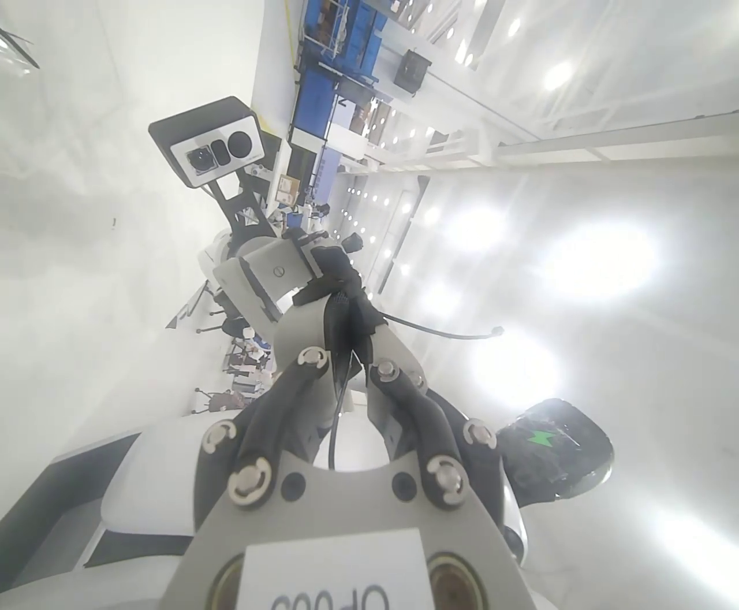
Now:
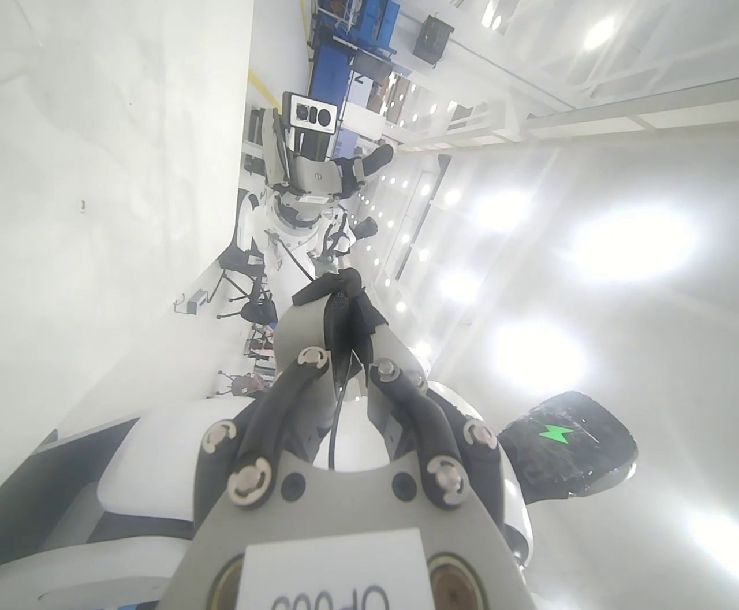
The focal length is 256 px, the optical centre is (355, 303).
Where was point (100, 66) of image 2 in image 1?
[135, 95]
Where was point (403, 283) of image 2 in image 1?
[385, 297]
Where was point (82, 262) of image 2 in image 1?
[103, 275]
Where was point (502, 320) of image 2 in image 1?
[481, 333]
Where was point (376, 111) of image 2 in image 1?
[359, 132]
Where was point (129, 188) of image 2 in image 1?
[147, 204]
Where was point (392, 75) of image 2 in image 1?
[374, 100]
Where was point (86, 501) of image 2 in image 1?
[74, 526]
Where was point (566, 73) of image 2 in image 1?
[531, 108]
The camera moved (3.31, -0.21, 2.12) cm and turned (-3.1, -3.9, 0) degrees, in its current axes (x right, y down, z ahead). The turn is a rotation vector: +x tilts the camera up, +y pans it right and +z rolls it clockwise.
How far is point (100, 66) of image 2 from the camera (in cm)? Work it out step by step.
Same point in image 1: (135, 95)
Lens distortion: small
Without the rotation = (135, 95) rotated by (3.1, 3.9, 0) degrees = (155, 83)
Parallax in x = 155 - 100 = 55 px
Pixels from centre = 155 - 355 = -200 px
Depth = (focal length * move right - pixels from centre * move ahead) / parallax = (256 * 3.31 - (-200) * 2.12) / 55 = (847.36 - (-424)) / 55 = 1271.36 / 55 = 23.1 cm
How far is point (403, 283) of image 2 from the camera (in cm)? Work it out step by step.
Same point in image 1: (385, 297)
Lens distortion: small
Without the rotation = (385, 297) rotated by (3.1, 3.9, 0) degrees = (403, 283)
Parallax in x = 403 - 403 = 0 px, too small to triangulate
Depth by eye ~ 659.1 cm
